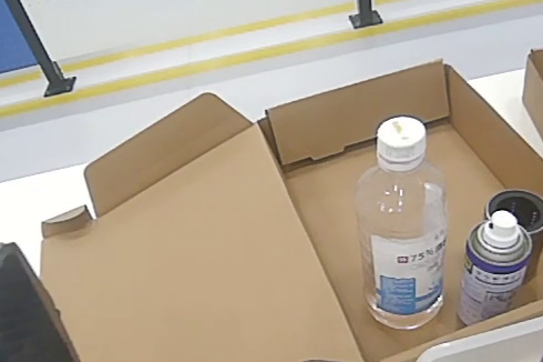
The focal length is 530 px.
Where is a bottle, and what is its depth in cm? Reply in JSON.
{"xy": [400, 237], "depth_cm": 36.7}
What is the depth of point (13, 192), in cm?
64.6
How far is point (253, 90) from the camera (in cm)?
215.9
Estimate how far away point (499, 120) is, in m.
0.511
